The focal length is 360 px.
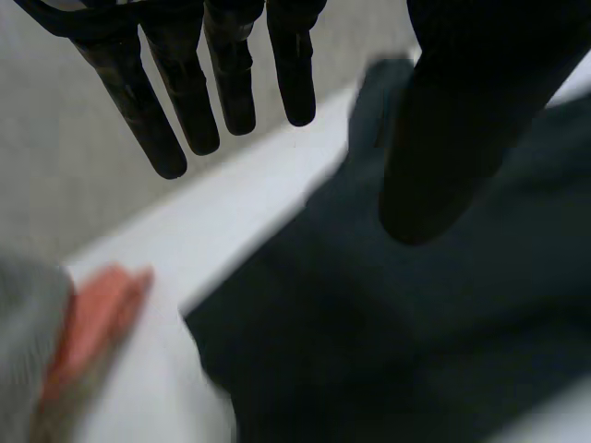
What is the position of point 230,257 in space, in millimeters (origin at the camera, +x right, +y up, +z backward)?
(-71, -35, -388)

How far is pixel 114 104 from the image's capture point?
0.600 metres

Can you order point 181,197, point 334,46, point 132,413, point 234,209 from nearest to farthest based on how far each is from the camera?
point 132,413, point 234,209, point 181,197, point 334,46

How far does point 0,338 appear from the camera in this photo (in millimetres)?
233

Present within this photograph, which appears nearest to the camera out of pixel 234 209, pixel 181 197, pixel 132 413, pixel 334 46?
pixel 132 413

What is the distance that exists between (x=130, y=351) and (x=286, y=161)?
36.9 cm

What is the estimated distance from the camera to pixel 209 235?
45.9 centimetres

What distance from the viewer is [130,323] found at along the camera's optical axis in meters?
0.341

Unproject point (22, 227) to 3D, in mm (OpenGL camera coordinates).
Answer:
(-429, -4, -562)

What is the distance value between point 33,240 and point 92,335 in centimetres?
40.8

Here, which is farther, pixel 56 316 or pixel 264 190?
pixel 264 190

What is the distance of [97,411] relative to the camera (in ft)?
0.880

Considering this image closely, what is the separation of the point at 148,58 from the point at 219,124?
0.164 metres

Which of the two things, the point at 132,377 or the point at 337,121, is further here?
the point at 337,121

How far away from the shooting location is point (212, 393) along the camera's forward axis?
24.0 cm

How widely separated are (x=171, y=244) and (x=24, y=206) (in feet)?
0.886

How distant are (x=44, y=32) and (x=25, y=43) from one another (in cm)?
3.2

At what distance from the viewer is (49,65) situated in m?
0.542

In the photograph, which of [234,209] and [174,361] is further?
[234,209]

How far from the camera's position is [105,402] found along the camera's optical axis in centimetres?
27.3

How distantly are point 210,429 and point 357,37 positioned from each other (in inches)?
34.36

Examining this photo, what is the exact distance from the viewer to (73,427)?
259 mm

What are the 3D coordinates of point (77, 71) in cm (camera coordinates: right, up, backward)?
(-34.3, 24.0, -56.2)
